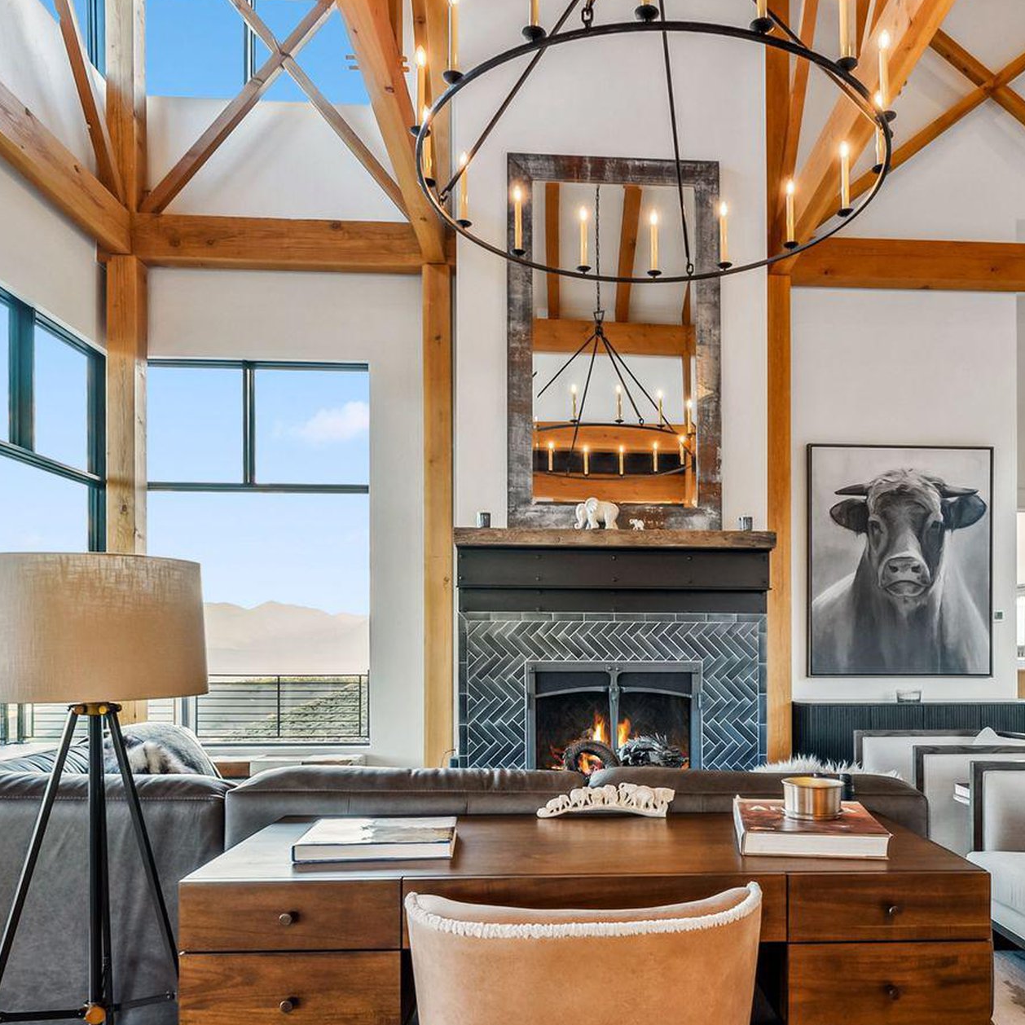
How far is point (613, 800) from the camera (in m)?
2.348
